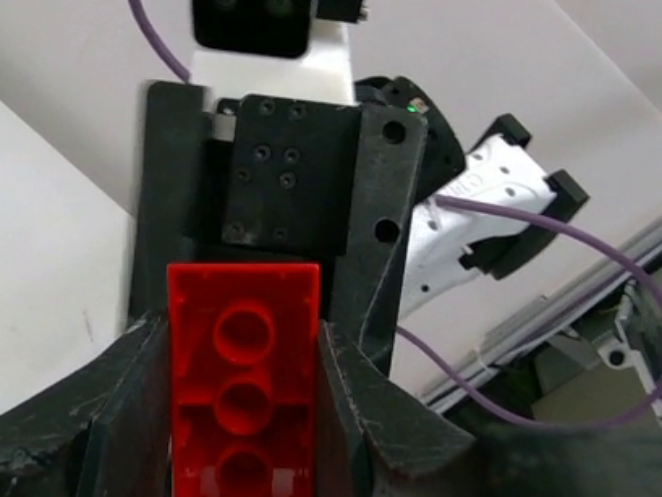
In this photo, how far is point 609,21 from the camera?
73.0 cm

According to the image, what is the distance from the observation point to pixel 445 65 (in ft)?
2.516

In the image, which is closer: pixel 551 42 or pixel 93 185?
pixel 551 42

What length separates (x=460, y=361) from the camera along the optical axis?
91.5cm

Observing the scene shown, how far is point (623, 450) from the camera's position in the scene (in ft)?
0.114

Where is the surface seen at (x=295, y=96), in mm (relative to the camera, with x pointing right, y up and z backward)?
(-13, 55, -231)

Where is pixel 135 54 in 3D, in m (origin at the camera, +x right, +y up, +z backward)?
(-0.257, 0.255, -0.817)

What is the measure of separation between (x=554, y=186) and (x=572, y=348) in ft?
1.860

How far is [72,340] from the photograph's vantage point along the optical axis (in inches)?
24.64

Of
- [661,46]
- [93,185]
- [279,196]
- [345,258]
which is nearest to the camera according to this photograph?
[345,258]

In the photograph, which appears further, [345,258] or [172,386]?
[345,258]

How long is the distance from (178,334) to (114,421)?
4.9cm

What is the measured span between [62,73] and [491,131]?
60.9 centimetres

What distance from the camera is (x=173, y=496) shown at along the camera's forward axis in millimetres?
139

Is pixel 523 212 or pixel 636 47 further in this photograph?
pixel 636 47

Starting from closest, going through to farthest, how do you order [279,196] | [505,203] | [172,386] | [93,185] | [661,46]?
[172,386]
[279,196]
[505,203]
[661,46]
[93,185]

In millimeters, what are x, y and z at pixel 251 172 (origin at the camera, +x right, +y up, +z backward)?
(-26, 25, -207)

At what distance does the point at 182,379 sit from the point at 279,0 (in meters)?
0.134

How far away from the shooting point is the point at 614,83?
75.0 cm

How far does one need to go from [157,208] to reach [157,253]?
0.046ft

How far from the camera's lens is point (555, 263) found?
0.836 m

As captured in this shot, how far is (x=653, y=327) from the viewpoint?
33.42 inches

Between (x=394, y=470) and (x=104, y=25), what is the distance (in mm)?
863
